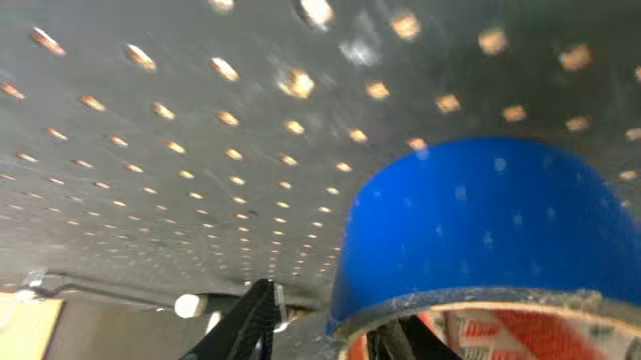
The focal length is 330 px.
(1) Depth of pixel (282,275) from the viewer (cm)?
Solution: Approximately 28.4 cm.
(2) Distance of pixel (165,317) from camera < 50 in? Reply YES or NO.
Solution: YES
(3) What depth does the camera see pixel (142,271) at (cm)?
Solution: Maybe 37.1 cm.
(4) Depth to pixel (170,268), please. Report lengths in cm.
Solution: It's about 32.8 cm away.
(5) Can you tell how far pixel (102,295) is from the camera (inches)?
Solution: It's about 21.4 in away.
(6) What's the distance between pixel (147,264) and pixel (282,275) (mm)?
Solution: Straight line: 149 mm.
